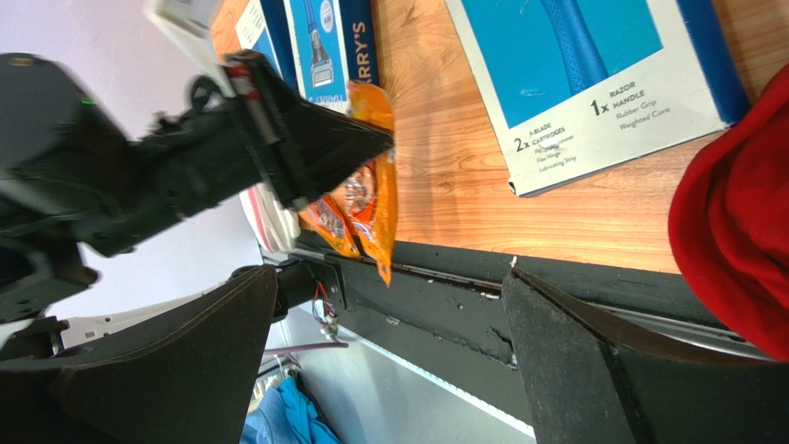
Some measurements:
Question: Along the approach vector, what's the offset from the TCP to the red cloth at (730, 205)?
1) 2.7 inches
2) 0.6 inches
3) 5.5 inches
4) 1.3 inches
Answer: 4)

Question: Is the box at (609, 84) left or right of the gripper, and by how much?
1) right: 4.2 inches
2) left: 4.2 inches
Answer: 1)

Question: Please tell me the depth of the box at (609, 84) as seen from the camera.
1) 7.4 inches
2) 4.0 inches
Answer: 1)

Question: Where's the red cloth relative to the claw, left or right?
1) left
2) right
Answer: 2)

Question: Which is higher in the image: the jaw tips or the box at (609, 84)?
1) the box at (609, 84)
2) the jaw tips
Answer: 1)

